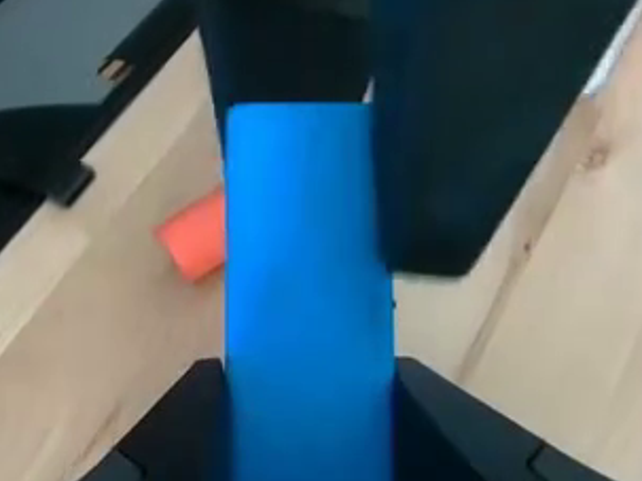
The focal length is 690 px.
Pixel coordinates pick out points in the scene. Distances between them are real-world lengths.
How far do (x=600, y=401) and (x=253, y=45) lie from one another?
185 millimetres

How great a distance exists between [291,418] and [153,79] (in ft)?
1.104

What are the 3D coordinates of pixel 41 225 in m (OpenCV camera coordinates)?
(-0.145, -0.008, 0.340)

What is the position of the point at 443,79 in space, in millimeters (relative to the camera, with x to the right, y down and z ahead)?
(13, -18, 79)

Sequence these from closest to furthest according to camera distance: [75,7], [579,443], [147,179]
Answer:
[579,443], [147,179], [75,7]

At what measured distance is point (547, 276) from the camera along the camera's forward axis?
28.2 centimetres

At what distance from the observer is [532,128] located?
8.3 cm

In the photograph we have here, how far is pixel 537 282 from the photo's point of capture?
281mm

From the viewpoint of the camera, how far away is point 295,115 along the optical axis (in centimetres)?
10.3

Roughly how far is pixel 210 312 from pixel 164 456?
8.88 inches

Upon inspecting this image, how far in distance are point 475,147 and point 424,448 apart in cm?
3.8

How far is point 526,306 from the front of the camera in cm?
27.5

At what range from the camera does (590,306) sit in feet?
0.892

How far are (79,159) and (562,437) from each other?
0.270 m

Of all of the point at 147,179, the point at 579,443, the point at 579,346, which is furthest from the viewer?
the point at 147,179

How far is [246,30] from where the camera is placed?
13.4 centimetres

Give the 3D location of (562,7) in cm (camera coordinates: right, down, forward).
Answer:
(2.6, -2.5, 7.9)

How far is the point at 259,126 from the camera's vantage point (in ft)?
0.335

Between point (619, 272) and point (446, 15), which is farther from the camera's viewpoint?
point (619, 272)

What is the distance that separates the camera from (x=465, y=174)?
0.083 meters

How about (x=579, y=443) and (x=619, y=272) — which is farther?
(x=619, y=272)

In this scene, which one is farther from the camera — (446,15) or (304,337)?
(304,337)

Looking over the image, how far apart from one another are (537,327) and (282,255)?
194mm
